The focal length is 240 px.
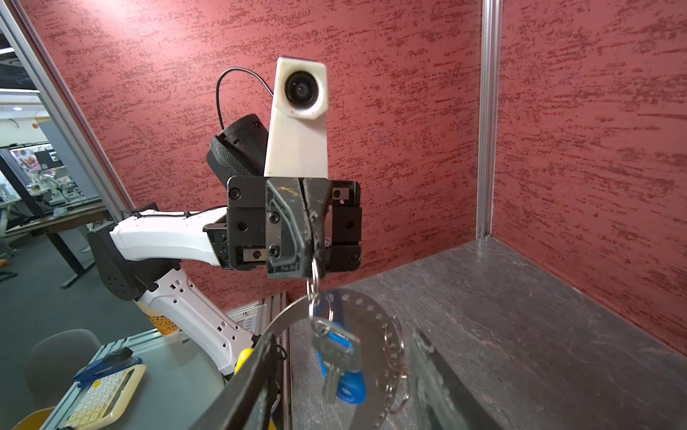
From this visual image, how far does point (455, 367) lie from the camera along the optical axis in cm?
49.4

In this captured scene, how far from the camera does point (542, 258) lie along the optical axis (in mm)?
683

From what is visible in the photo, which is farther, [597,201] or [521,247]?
[521,247]

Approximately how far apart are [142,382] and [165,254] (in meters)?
0.520

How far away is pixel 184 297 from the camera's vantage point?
409 millimetres

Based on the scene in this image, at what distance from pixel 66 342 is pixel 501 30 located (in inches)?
62.74

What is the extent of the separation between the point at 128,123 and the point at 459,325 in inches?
34.99

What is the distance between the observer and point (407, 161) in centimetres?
73.2

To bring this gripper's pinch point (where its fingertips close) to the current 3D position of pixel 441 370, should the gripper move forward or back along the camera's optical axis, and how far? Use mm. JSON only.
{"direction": "back", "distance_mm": 24}

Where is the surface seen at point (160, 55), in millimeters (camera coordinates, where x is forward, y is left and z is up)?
(525, 390, 313)

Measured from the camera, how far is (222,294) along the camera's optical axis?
0.753 m

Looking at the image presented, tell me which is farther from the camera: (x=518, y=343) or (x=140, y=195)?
(x=140, y=195)

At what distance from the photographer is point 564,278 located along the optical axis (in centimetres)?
62.5

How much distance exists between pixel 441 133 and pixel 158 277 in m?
0.756

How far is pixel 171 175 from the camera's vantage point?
0.611 m

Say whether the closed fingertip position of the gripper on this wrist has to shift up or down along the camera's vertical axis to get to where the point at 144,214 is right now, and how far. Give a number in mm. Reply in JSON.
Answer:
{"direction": "up", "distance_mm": 42}

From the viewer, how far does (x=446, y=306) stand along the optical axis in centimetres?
62.5

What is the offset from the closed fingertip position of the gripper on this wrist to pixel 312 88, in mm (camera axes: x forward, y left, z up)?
(64, 17, 124)

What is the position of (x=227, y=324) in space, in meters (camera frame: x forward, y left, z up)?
(0.438, 0.203, -0.196)

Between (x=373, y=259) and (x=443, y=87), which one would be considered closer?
(x=443, y=87)

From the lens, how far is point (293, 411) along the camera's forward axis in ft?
1.593

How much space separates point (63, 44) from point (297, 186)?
0.697m

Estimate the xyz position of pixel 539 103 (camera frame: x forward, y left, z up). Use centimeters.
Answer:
(57.9, -48.1, 23.7)

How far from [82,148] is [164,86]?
0.730 ft

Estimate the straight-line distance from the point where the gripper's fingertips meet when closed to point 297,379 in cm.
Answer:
54.8

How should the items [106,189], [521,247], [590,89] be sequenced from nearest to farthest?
[590,89], [106,189], [521,247]

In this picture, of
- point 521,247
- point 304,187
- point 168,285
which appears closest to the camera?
point 304,187
